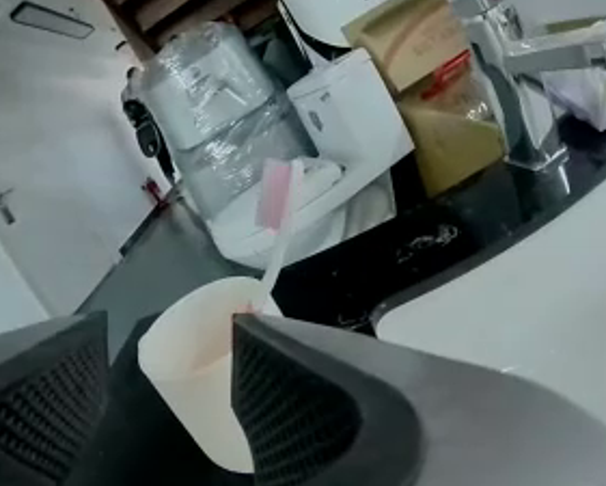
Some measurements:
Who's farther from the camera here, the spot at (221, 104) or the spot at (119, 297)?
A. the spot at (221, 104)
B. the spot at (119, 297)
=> B
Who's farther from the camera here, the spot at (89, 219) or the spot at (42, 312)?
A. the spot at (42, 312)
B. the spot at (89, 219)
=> B
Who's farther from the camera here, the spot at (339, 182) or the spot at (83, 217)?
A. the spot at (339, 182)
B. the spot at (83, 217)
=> B
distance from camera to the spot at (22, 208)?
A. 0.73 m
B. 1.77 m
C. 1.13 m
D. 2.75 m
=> B
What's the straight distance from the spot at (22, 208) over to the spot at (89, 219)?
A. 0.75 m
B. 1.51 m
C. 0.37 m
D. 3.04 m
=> A
